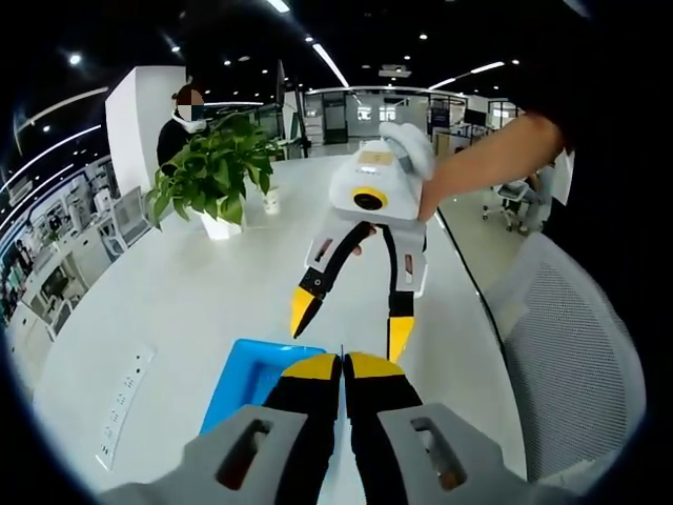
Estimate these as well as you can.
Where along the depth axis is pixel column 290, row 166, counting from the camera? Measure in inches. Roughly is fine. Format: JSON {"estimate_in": 54}
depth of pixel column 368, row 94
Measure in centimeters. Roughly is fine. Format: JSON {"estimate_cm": 477}
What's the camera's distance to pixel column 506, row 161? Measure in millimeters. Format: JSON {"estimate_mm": 205}
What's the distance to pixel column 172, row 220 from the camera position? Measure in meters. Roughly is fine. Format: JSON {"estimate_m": 0.81}
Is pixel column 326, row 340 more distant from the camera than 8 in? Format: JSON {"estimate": true}
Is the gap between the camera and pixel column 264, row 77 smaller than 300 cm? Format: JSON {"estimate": false}
